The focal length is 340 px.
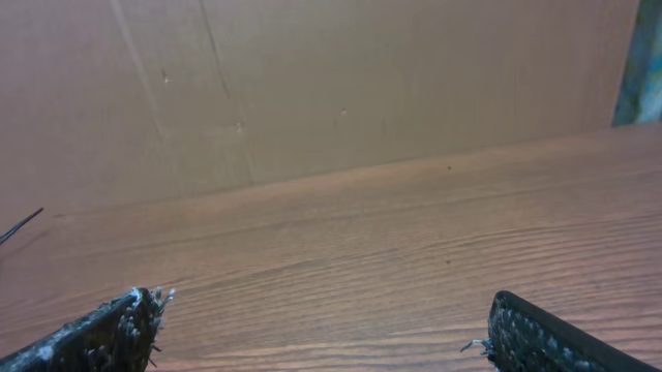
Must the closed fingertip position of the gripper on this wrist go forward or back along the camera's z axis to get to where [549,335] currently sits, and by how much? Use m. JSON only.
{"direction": "back", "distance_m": 0.025}

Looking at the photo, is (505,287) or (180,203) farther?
(180,203)

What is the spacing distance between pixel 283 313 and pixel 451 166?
37.8 centimetres

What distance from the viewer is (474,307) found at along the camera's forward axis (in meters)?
0.305

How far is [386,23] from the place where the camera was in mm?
533

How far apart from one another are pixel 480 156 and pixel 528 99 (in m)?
0.127

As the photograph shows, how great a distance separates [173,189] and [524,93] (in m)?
0.673

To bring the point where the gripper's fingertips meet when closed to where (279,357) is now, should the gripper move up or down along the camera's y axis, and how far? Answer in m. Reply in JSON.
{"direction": "down", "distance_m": 0.119}

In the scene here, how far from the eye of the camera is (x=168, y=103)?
593mm

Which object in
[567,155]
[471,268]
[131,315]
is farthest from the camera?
[567,155]

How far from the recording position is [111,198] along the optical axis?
675 mm

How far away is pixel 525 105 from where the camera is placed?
583 millimetres

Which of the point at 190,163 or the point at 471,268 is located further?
the point at 190,163

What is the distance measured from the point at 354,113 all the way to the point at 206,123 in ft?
0.877

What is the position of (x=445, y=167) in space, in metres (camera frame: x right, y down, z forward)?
(0.200, -0.028, 0.571)

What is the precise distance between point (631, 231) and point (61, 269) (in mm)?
742

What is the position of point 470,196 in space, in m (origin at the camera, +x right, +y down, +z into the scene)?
(0.202, 0.018, 0.475)

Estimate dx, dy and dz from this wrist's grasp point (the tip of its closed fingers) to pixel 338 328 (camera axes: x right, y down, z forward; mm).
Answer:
(10, 99, 218)

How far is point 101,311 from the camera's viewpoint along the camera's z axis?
0.076 m

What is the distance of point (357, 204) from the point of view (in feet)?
1.690

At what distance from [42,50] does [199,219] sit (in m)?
0.388

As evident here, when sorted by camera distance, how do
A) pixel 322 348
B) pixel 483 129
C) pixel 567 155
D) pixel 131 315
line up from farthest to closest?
pixel 483 129
pixel 567 155
pixel 322 348
pixel 131 315

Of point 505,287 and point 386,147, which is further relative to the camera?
point 386,147

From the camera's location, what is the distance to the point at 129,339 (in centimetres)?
7.9

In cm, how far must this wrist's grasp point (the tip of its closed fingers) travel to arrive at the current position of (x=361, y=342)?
22.7

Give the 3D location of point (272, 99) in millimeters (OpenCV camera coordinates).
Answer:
(-97, -148, 587)

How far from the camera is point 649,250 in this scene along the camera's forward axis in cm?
32.8
